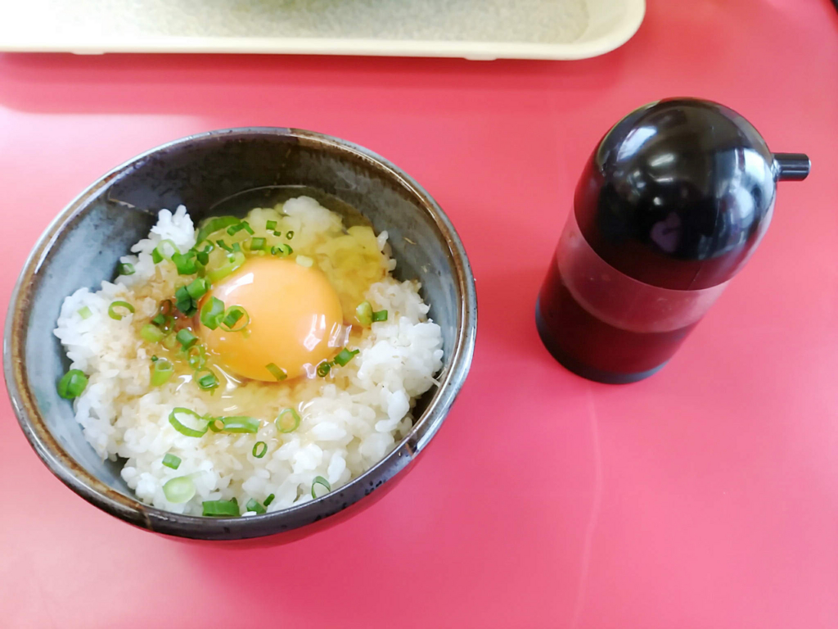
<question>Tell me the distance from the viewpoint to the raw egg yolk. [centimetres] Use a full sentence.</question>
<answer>The raw egg yolk lies at roughly 21.4 centimeters from the camera.</answer>
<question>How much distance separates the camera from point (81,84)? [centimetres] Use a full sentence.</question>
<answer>In camera coordinates, point (81,84) has a depth of 28.9 centimeters.</answer>
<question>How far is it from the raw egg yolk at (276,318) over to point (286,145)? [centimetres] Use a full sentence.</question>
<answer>The actual distance between the raw egg yolk at (276,318) and point (286,145) is close to 5.0 centimeters.</answer>
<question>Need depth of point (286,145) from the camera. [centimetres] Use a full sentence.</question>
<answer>Looking through the camera, point (286,145) is about 21.0 centimeters away.</answer>
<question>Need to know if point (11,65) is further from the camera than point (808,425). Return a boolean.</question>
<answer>true</answer>
